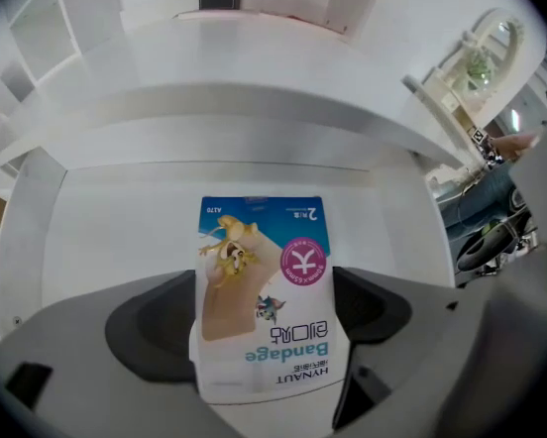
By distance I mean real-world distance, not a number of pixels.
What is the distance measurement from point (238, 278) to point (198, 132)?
5.16 inches

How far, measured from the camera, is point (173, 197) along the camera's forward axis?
14.1 centimetres

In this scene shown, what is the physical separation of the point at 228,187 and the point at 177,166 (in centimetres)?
6.9

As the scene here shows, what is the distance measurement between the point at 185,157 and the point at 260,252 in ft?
0.459

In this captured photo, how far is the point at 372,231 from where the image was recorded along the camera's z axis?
0.602 ft

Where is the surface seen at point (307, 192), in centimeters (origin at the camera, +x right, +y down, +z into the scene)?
(4.2, -3.2, 17.8)

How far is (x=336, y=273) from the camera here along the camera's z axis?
0.297ft

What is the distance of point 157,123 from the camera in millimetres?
97

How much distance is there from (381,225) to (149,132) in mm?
300

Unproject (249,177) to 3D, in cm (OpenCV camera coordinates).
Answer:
(-2.7, -4.6, 16.3)

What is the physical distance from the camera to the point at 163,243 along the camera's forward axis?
12.7 cm

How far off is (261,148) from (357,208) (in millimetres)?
148

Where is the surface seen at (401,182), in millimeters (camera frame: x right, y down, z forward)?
(195, -50, 183)

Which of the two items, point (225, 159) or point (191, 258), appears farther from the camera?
point (225, 159)

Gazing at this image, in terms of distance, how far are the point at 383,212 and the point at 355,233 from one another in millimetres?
65

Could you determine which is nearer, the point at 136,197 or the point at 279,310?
the point at 279,310

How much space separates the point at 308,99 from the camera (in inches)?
2.62

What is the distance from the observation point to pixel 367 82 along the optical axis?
0.098 meters

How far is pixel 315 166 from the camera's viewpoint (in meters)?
0.191

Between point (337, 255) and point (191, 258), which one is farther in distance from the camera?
point (337, 255)

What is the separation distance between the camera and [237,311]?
0.085 m

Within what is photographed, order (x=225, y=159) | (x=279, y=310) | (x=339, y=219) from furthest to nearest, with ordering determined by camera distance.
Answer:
(x=339, y=219), (x=225, y=159), (x=279, y=310)

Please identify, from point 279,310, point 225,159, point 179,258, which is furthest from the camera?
point 225,159
